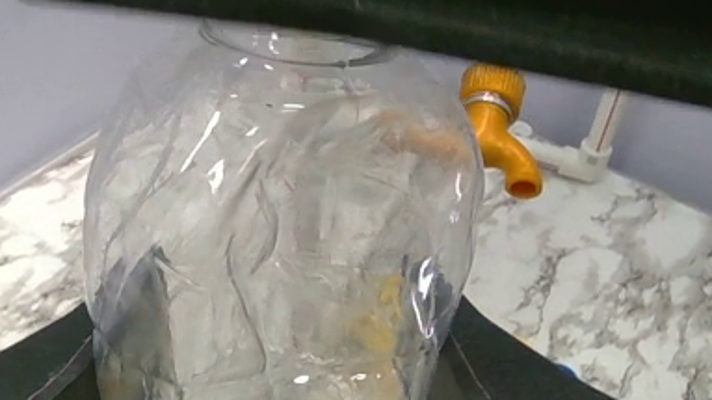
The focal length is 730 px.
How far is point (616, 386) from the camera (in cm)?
63.9
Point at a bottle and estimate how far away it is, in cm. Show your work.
Pixel: (285, 185)
Opposite edges: (87, 303), (437, 351)
Apparent size = sqrt((437 - 87)^2 + (351 - 303)^2) = 353 px
Physical size ≈ 4.5 cm
Depth = focal length * physical size / apparent size = 730 * 4.5 / 353 = 9.3 cm
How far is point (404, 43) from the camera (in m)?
0.068
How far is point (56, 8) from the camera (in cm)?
75.7
